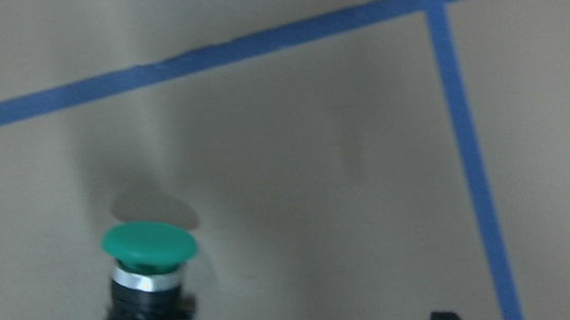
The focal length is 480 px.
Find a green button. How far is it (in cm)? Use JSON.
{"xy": [151, 248], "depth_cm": 18.5}
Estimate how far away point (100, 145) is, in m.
0.21
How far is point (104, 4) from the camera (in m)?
0.21
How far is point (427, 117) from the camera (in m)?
0.22
